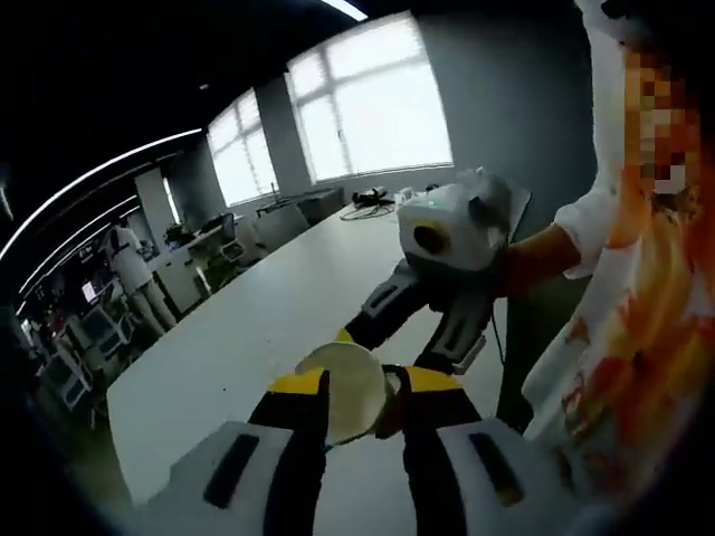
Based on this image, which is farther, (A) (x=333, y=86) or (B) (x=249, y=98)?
(B) (x=249, y=98)

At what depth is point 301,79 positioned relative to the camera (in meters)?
2.210

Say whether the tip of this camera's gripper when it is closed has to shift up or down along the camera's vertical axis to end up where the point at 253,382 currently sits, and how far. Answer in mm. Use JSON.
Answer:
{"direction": "down", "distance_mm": 243}

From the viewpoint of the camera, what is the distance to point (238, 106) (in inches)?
110.83

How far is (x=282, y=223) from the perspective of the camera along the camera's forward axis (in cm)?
176.3

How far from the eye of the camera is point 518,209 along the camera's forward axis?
75.6 cm

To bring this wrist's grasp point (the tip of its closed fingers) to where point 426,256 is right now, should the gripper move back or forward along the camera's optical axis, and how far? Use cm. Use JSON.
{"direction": "forward", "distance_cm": 5.0}

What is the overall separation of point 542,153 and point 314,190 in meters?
2.696

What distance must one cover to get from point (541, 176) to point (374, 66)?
1.996 m

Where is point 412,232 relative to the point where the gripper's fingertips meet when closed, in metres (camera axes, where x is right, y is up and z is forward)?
(0.037, 0.074, 0.043)

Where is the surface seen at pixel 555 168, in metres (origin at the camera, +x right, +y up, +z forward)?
(1.745, 0.887, 1.476)

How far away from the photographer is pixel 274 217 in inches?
68.01

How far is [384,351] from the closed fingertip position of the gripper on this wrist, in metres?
0.424

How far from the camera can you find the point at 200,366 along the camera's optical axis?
551 mm

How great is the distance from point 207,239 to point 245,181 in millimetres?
1287

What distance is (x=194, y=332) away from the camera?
28.40 inches

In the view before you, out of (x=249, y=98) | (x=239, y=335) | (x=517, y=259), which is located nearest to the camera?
(x=517, y=259)

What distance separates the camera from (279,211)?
1769 mm

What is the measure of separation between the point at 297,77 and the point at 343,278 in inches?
113.84

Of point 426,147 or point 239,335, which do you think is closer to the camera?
point 239,335

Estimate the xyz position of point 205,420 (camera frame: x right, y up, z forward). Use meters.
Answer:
(-0.388, -0.378, 0.378)

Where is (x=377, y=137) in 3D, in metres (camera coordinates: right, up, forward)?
(0.135, 1.373, 2.278)

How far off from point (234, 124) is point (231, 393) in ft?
13.839

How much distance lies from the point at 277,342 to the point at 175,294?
112.39 inches

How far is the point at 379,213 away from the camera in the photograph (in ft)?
4.976

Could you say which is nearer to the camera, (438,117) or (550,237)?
(550,237)

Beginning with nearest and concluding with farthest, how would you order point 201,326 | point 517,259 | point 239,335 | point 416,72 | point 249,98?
point 517,259
point 239,335
point 201,326
point 416,72
point 249,98
